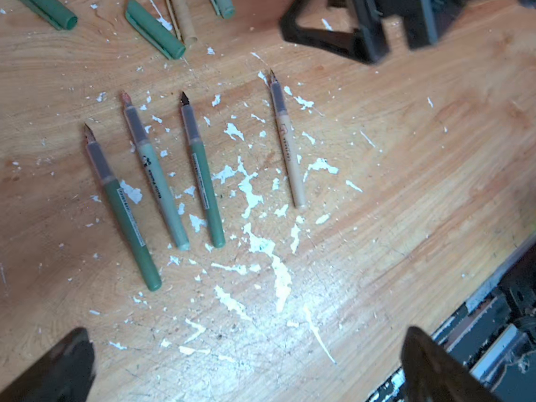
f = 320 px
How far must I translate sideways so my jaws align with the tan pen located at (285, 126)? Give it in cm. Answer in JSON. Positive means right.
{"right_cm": 3.9}
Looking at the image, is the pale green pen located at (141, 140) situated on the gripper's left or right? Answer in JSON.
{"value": "left"}
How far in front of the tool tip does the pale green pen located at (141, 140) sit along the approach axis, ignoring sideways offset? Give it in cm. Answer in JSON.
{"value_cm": 16.2}
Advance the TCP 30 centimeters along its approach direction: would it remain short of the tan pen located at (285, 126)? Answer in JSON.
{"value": false}
